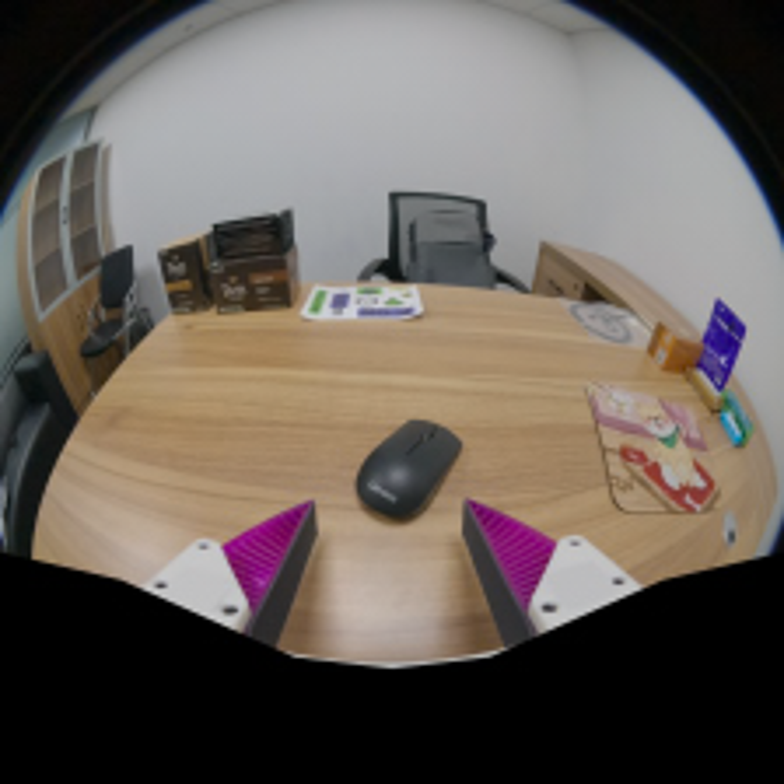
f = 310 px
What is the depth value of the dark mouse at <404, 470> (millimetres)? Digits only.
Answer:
227
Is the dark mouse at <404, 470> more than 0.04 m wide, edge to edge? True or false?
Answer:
True.
